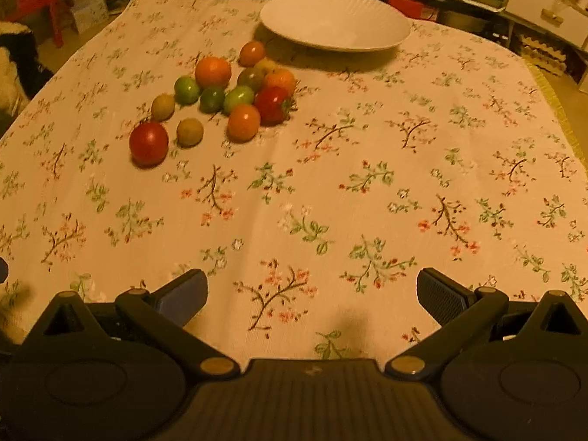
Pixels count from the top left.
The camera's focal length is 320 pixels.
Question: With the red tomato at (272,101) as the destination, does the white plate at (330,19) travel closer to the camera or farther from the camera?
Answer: Closer

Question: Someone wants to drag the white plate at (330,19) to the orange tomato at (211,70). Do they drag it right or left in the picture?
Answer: Left

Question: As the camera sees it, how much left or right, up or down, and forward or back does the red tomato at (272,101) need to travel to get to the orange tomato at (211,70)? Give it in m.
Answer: 0.069 m to the left, then 0.045 m up, then 0.019 m forward

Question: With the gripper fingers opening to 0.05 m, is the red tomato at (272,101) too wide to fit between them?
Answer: No

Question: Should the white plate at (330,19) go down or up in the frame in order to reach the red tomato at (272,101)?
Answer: Down

